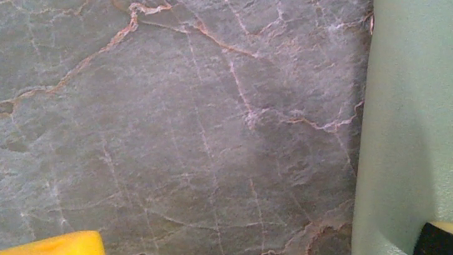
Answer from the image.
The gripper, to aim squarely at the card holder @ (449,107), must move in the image up.
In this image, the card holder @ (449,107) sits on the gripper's right.
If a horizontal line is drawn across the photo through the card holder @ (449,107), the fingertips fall below it.
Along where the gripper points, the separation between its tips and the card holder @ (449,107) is 0.6 in.
